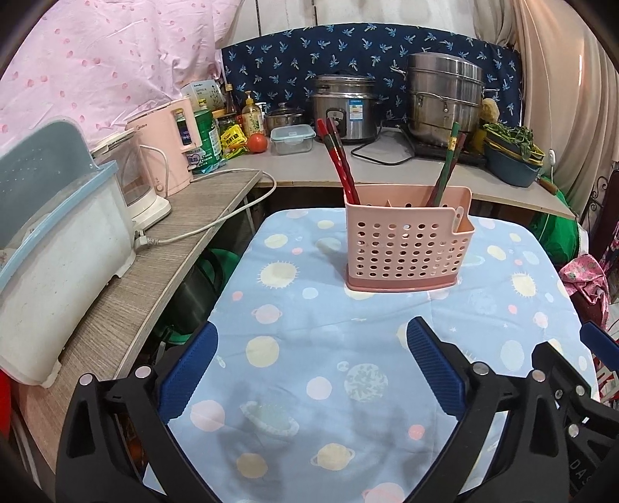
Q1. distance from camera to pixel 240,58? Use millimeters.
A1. 823mm.

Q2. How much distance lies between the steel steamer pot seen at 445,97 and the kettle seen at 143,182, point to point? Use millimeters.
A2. 883mm.

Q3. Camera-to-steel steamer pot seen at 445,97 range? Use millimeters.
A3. 516mm.

